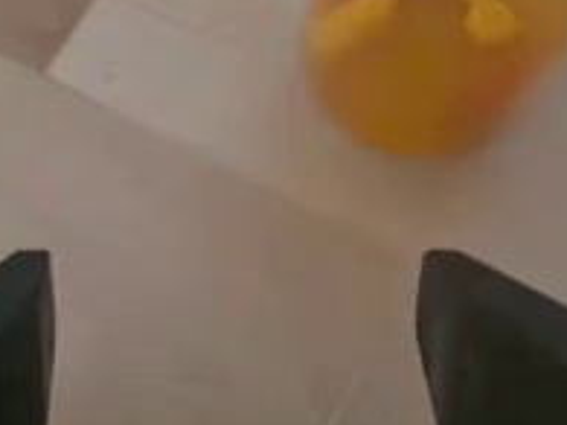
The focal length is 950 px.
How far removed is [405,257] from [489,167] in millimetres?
21

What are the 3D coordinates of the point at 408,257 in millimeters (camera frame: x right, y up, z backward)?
(19, -7, -152)

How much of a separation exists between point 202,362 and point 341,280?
0.082ft

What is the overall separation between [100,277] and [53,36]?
47 millimetres

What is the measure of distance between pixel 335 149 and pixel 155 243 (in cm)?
3.4

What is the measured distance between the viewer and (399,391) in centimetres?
14.5

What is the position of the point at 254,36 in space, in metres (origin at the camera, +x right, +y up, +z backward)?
(-0.006, 0.031, -0.166)

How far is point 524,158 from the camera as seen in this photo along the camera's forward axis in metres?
0.159

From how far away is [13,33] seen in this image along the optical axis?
16.5cm

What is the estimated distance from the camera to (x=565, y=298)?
0.495ft

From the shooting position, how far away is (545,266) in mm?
152

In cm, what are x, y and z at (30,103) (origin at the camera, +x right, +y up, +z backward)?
(-4.4, 1.9, -16.0)

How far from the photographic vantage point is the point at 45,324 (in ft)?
0.298

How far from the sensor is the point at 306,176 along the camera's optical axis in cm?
15.6

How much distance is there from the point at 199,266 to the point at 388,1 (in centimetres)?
5.3

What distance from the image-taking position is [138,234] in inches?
5.97

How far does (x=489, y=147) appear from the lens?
16.0cm
